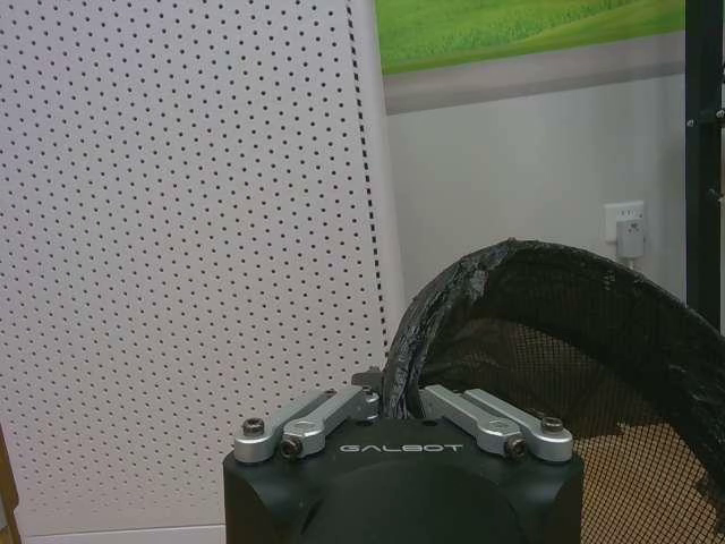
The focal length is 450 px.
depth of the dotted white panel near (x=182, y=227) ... 515 millimeters
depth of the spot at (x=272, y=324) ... 526 millimeters
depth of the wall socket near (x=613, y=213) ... 969 millimeters
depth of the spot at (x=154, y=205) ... 513 millimeters
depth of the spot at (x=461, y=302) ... 212 millimeters
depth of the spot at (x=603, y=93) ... 936 millimeters
